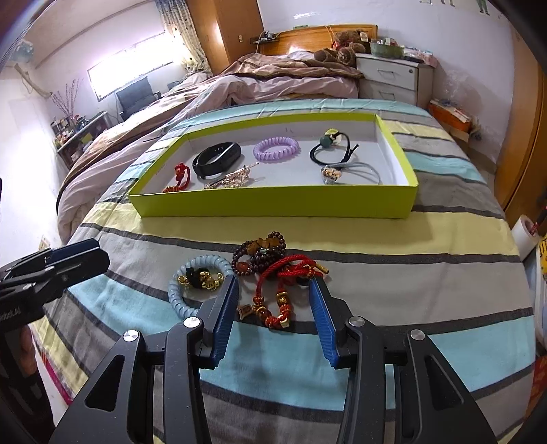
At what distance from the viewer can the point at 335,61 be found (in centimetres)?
100.7

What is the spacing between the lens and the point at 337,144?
22.7cm

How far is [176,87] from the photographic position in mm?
1982

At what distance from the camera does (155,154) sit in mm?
337

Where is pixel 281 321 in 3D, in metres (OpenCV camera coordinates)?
(0.005, 0.052, 0.110)

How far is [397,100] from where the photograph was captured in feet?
2.847

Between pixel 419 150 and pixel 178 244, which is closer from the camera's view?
pixel 178 244

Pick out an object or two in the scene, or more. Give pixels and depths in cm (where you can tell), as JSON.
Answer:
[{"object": "pale blue spiral hair tie", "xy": [181, 294]}, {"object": "dark brown bead bracelet", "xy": [263, 253]}, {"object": "shallow lime-green cardboard tray", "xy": [274, 203], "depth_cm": 15.9}, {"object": "striped bedcover", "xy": [393, 239], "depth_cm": 13.6}]

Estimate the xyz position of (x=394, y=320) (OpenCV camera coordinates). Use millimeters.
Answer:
(72, 54, 100)

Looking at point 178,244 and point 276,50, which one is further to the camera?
point 276,50

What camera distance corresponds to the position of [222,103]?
73.1 centimetres

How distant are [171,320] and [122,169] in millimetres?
680

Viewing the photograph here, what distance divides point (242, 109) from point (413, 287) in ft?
1.453

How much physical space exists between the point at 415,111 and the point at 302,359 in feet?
1.431

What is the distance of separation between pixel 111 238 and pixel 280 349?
23.1 centimetres

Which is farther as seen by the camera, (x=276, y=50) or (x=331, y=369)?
(x=276, y=50)

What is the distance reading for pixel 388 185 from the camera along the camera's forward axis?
4.91 inches

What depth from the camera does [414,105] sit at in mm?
800
